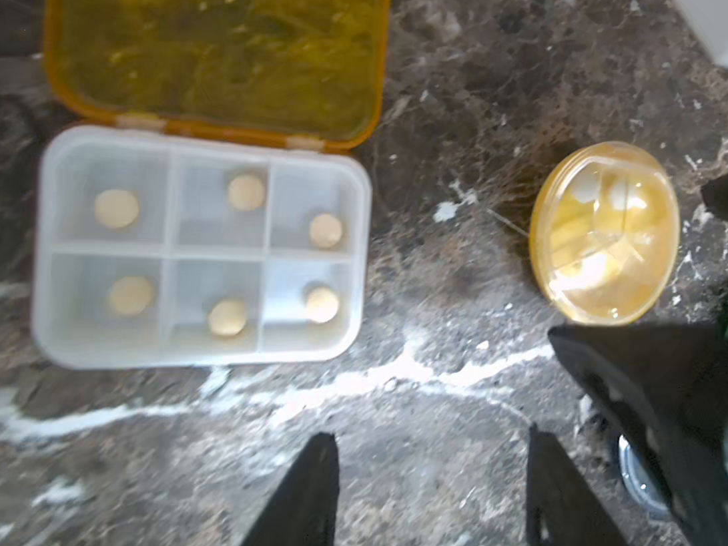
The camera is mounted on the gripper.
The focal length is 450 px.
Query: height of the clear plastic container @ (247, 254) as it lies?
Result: Roughly 1.6 centimetres.
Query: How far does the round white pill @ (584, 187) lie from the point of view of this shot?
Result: Roughly 19.7 centimetres.
